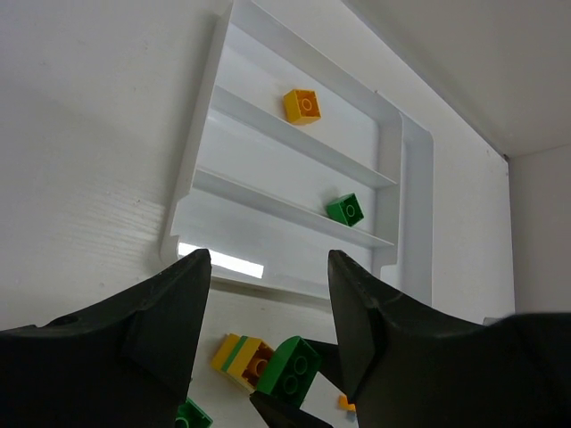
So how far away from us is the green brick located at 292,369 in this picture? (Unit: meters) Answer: 0.255
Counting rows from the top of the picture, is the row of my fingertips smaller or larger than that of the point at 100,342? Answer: smaller
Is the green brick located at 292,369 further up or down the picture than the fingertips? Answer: down
